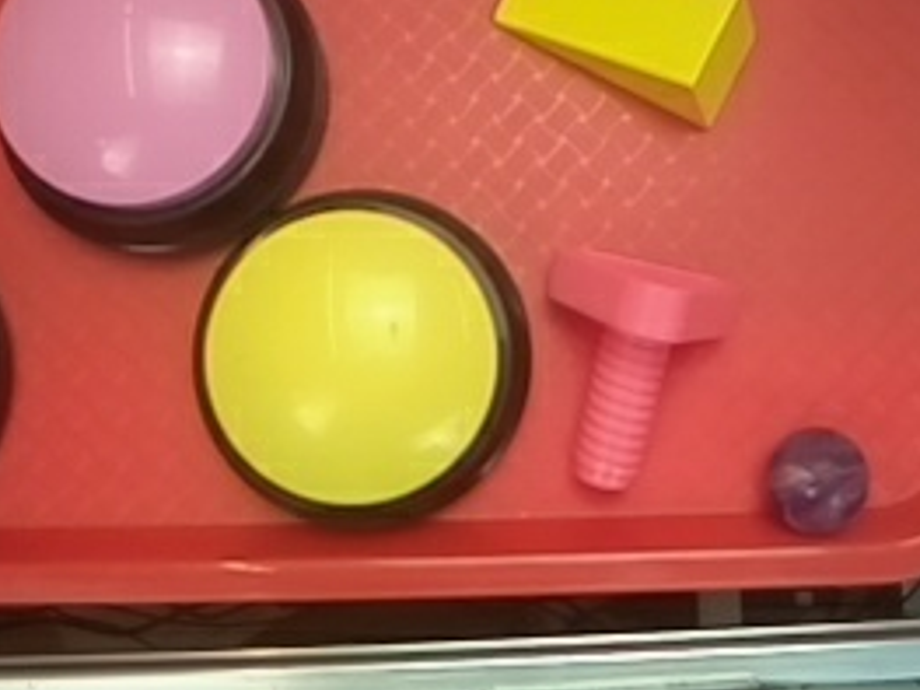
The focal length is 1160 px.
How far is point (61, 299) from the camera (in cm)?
31.3
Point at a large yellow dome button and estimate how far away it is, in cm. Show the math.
Position in the image: (362, 359)
Opposite edges: (197, 359), (526, 359)
Size in pixels = 526 - 197 = 329 px
Physical size: about 8.1 cm
Depth = focal length * physical size / size in pixels = 1160 * 8.1 / 329 = 28.6 cm
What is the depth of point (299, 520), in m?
0.309
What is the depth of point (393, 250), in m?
0.277
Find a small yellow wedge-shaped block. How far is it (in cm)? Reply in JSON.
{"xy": [631, 22], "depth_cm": 29.4}
